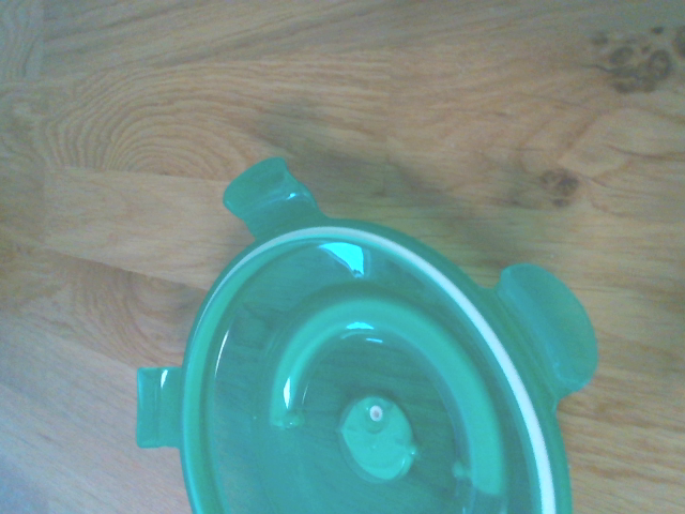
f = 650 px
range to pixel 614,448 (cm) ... 19.4
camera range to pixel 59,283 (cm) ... 38.4
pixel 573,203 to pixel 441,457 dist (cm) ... 9.5
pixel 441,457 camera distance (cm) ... 22.1
